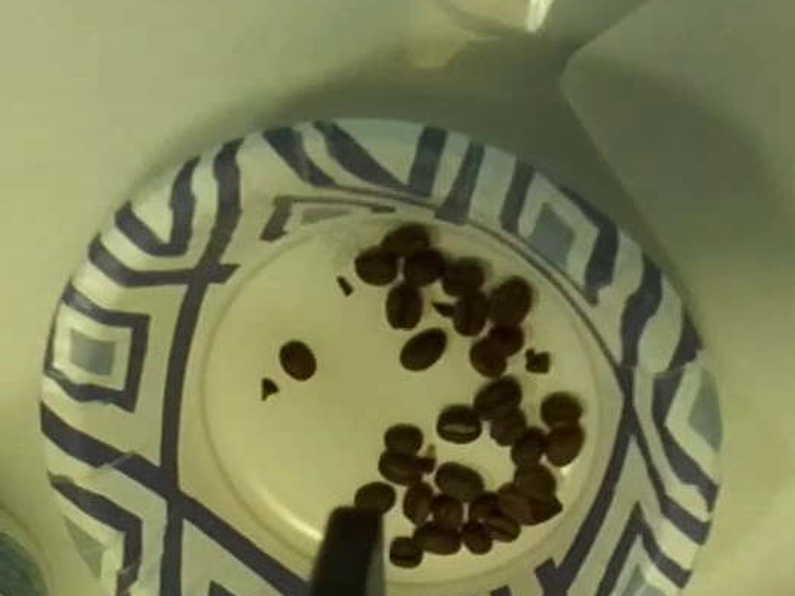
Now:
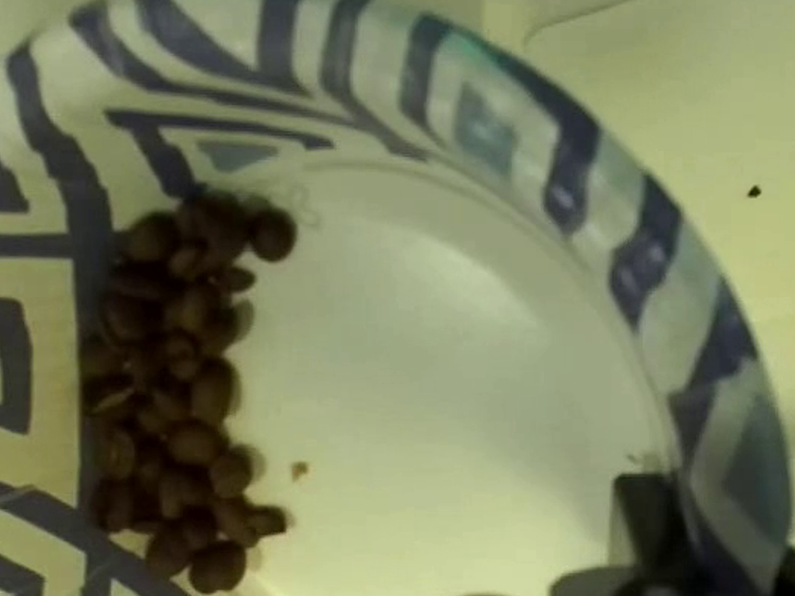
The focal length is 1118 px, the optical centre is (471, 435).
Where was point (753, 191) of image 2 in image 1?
out of view
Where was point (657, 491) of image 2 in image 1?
on the gripper
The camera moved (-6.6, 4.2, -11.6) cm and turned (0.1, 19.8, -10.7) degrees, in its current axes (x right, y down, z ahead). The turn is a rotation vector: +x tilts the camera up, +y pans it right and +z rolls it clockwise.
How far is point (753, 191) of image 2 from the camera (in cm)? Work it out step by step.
Match in image 1: out of view, so can't triangulate
Estimated depth ≈ 38.3 cm
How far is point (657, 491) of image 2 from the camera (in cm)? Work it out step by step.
Match in image 1: it moves with the camera, so can't triangulate
Estimated depth ≈ 15.8 cm
